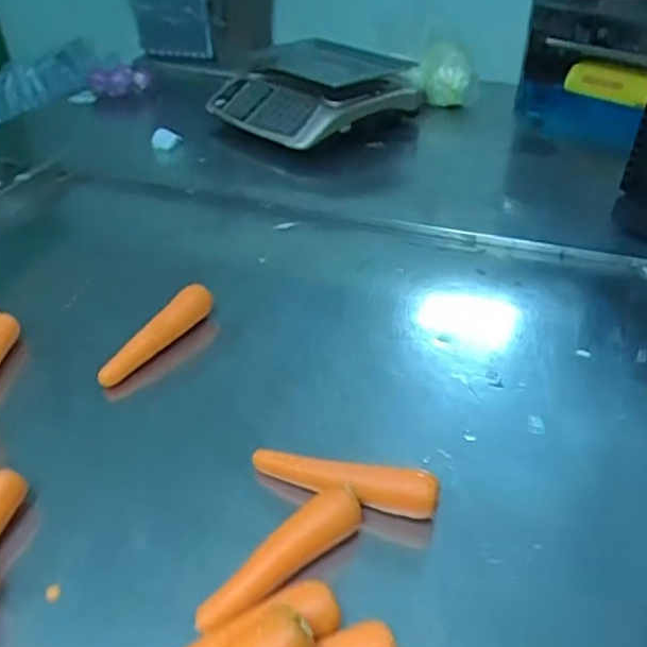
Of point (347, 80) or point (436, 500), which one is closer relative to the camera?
point (436, 500)

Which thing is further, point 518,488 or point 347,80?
point 347,80

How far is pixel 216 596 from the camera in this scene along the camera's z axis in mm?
525

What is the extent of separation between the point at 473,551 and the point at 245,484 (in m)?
0.230

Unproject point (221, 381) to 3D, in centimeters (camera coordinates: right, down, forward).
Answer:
(-12.2, 7.0, 76.5)

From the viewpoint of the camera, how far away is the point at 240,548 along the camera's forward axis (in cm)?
59.7

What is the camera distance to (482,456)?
2.161ft

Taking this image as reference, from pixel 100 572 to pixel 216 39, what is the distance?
169.6 centimetres

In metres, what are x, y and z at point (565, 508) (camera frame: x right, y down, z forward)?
(0.232, 0.177, 0.613)

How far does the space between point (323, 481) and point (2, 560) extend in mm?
297

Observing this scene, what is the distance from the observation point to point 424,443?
0.676 m

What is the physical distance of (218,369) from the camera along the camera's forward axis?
0.791 meters

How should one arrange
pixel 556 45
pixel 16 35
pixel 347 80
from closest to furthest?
pixel 347 80, pixel 556 45, pixel 16 35

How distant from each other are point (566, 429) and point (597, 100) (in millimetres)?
982

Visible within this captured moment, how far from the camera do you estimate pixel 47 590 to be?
0.555 meters

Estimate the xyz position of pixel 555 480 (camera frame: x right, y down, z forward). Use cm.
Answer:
(22.7, 15.4, 62.9)

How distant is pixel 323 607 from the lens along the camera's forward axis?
495 mm

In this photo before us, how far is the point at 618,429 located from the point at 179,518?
0.469 m

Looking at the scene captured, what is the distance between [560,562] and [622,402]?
9.47 inches

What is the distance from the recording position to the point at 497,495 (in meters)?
0.617

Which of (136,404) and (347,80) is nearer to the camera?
(136,404)

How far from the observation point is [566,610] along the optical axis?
1.755 feet

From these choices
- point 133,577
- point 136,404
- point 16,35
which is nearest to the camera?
point 133,577
